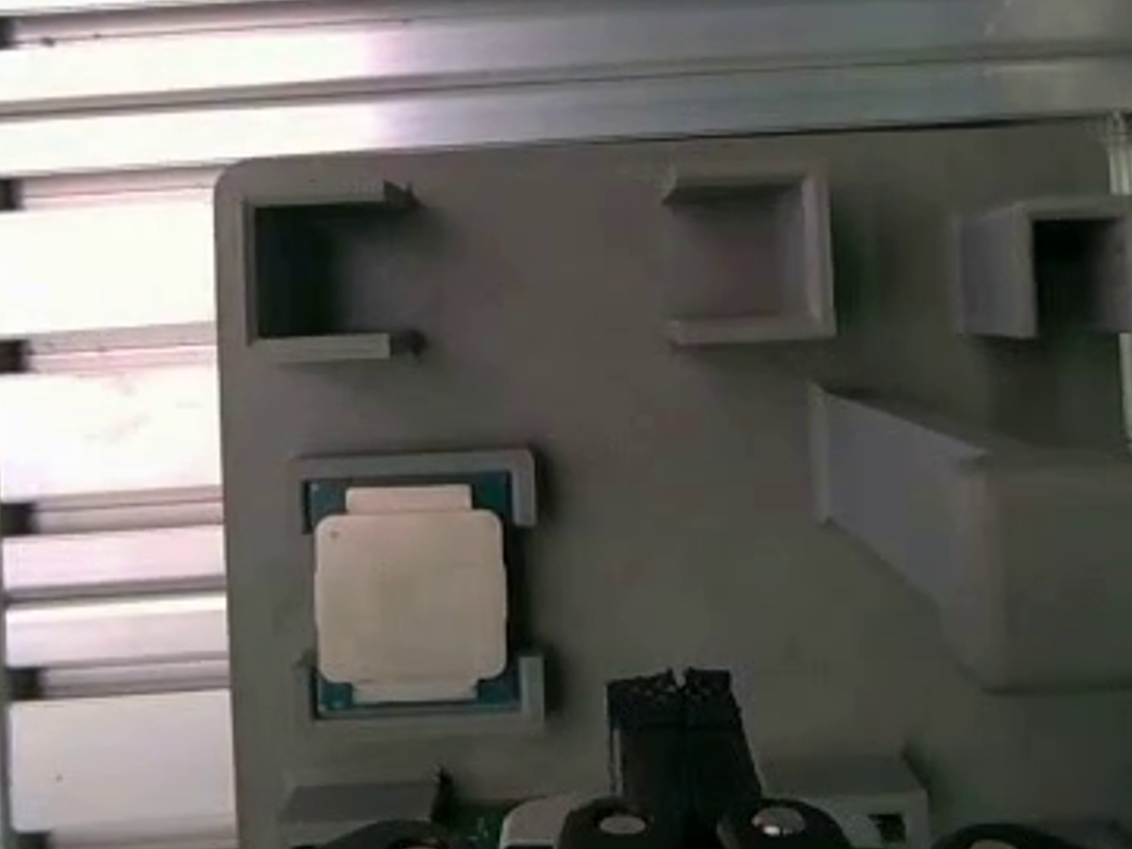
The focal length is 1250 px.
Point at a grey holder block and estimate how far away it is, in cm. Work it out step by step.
Location: (1039, 548)
Edges: (965, 669), (1014, 444)
Apparent span = √((1014 − 965)² + (669 − 444)²) = 230 px
Actual span ≈ 3.0 cm
Distance = focal length × actual span / apparent span = 1250 × 3.0 / 230 = 16.3 cm
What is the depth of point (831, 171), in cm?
30.5
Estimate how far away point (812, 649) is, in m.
0.299
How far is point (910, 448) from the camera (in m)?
0.217
